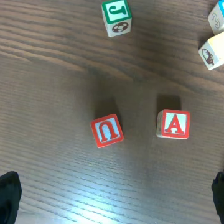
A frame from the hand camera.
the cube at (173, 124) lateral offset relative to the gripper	Right 6 centimeters
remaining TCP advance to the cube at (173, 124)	12 centimeters
